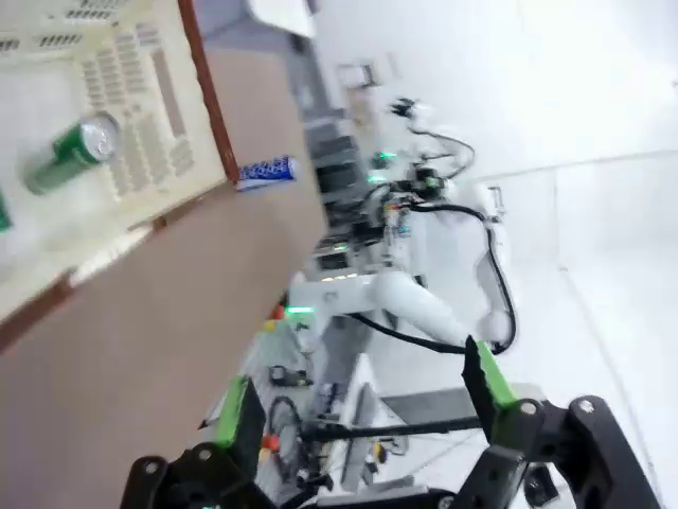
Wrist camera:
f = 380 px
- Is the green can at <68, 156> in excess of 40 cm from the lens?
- no
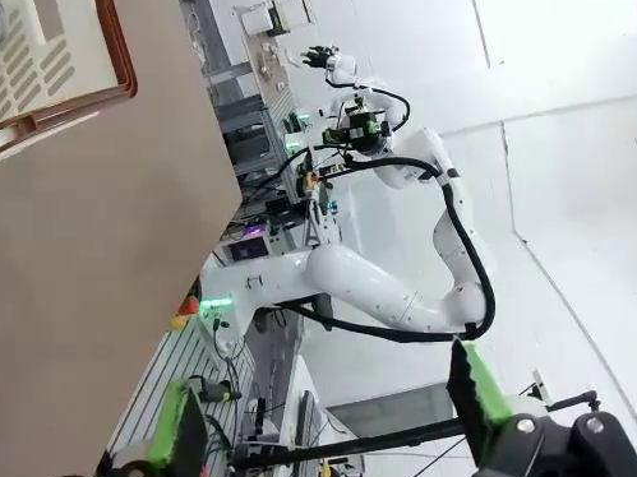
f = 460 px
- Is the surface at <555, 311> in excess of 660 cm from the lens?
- no
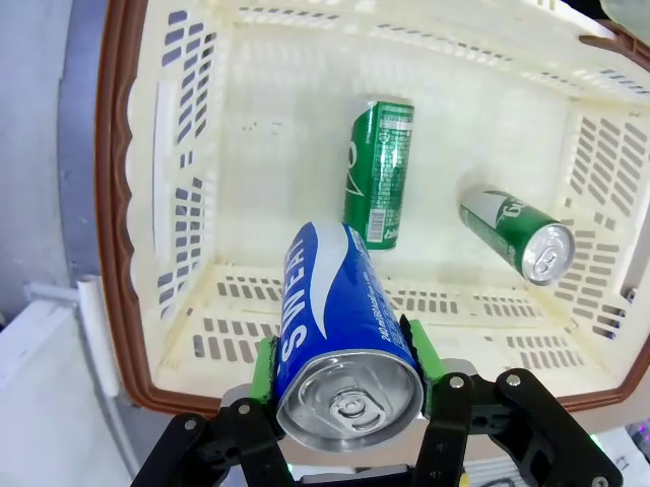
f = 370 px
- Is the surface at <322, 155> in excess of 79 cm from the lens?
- no
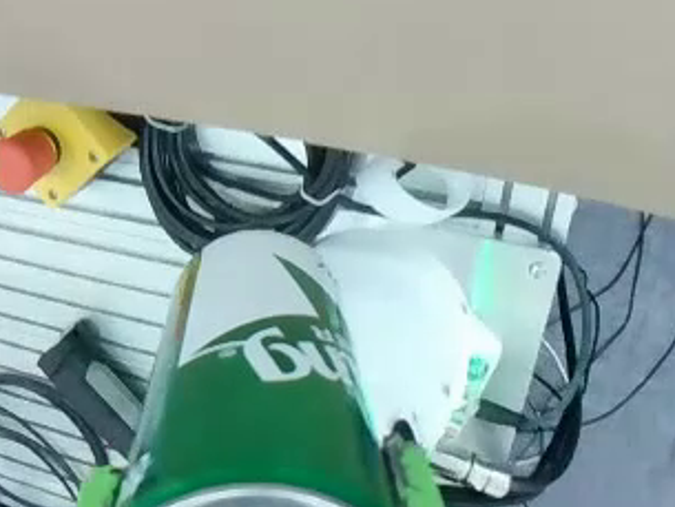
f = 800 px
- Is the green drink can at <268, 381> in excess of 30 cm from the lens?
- no
